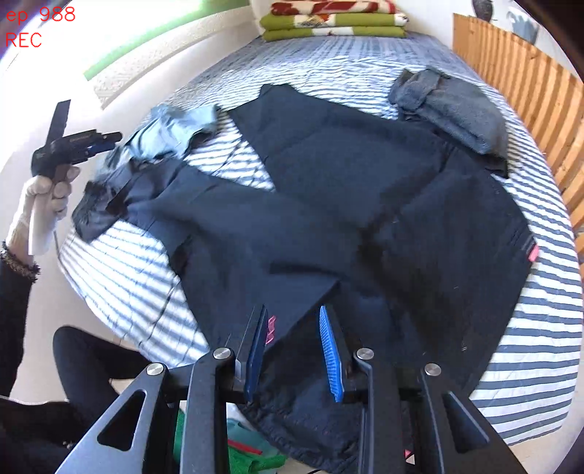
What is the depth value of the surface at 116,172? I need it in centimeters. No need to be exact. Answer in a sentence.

That's 40 centimeters.

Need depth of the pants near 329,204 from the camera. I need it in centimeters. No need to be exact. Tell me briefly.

Close to 27 centimeters.

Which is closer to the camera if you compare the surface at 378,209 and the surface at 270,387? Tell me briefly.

Closer: the surface at 270,387

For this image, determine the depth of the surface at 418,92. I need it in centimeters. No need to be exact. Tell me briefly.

23 centimeters from the camera.

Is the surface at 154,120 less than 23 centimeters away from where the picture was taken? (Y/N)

N

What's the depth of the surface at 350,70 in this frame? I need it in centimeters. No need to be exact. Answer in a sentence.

It's roughly 46 centimeters from the lens.

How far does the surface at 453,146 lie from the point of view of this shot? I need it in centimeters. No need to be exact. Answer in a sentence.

I'd estimate 25 centimeters.

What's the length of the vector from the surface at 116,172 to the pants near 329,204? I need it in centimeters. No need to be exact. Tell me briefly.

Estimated: 50 centimeters.

